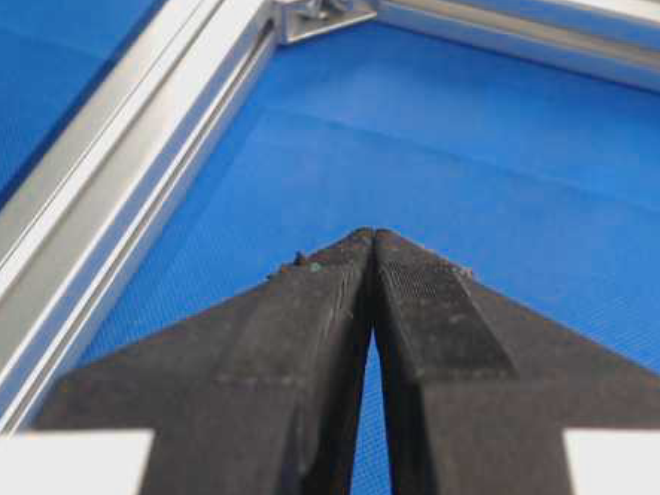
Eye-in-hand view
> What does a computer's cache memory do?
It keeps frequently used data close to the processor so that it can be reached faster.
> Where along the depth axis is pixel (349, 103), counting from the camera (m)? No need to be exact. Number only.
0.32
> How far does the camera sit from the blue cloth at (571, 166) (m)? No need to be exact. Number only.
0.30
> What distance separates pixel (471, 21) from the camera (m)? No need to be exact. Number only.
0.33
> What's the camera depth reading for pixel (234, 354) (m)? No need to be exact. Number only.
0.09
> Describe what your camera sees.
Two dark gripper fingers reach in from the bottom of the view, with their tips together. Below them is a flat blue surface with a fine texture and a faint crease. Silver metal bars run along the left and top, meeting at a corner bracket.
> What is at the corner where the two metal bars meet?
A silver metal bracket
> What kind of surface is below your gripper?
A flat blue textured surface
